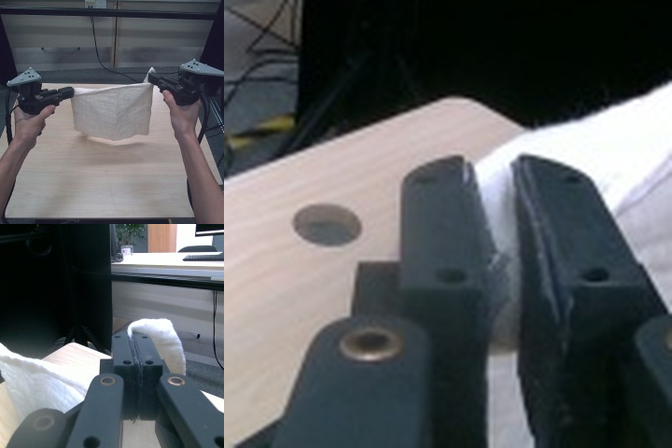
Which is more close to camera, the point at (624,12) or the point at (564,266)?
point at (564,266)
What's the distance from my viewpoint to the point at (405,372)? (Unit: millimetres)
69
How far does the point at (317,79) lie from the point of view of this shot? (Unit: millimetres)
1651
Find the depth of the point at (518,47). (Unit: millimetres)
1357
